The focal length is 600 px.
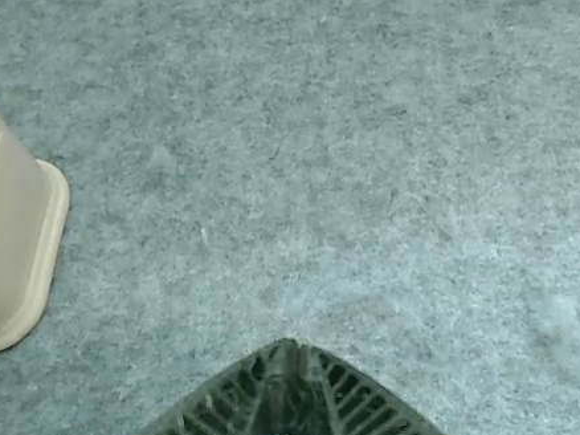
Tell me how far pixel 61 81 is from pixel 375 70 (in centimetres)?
12.6

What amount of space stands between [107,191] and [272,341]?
0.277ft

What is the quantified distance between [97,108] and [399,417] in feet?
0.62

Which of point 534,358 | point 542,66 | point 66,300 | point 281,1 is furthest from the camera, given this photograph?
point 281,1

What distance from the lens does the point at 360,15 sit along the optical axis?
25.7cm

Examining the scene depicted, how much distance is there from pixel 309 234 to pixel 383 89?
7.0cm

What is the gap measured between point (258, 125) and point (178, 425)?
0.15 meters

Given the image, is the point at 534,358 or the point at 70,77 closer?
the point at 534,358

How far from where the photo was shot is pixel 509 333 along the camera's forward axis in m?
0.19

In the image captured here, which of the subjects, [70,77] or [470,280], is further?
[70,77]

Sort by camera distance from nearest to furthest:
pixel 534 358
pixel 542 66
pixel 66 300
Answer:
1. pixel 534 358
2. pixel 66 300
3. pixel 542 66

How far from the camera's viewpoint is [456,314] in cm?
19.3

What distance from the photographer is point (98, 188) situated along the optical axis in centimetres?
22.6

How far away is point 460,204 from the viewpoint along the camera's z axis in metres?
0.21

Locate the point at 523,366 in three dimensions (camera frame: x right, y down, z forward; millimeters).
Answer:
(74, 47, 183)

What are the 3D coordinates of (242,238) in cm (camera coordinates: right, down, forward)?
(-1.6, 0.7, 21.2)

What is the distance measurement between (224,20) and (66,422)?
16.9cm

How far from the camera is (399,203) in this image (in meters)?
0.21

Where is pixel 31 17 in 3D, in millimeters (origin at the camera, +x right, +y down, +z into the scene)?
(-110, -85, 269)

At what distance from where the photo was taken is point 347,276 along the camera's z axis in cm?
20.2

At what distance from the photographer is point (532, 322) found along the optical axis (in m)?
0.19

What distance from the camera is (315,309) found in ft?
0.65
